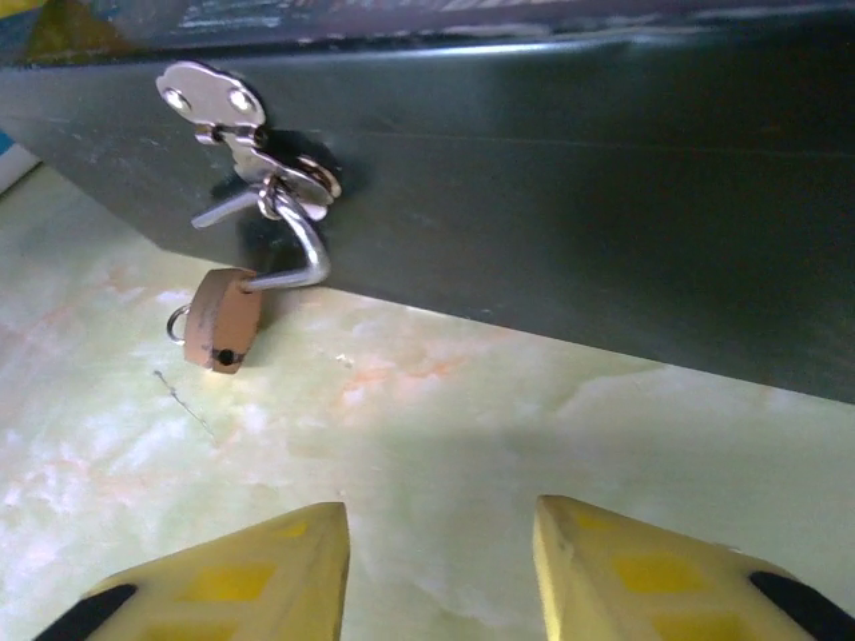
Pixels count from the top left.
Depth-wise, along the approach, the silver hasp located at (247, 140) lies in front of the fingers by 3.1 centimeters.
Distance from the claw tips to the painted box located at (601, 200) is estimated at 6.1 centimeters.
The gripper is lined up with the silver hasp located at (247, 140) once it moves 3.5 centimeters to the left and 6.2 centimeters up.
